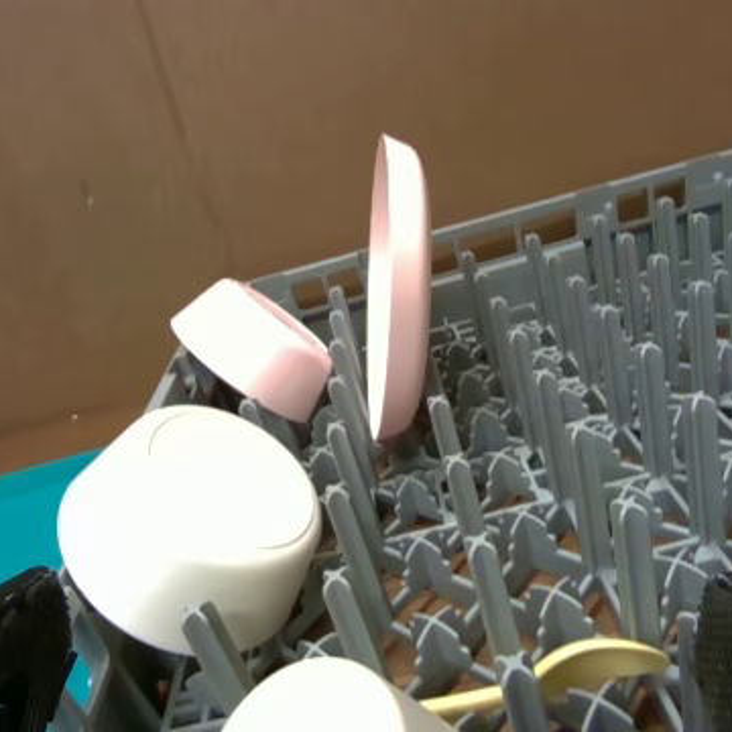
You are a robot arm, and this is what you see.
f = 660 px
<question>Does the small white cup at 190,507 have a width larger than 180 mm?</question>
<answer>No</answer>
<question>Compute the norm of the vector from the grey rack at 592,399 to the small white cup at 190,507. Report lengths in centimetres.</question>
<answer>Approximately 28 cm</answer>
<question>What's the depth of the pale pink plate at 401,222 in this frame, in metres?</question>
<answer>Approximately 0.33 m</answer>
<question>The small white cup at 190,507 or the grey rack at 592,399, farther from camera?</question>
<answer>The grey rack</answer>
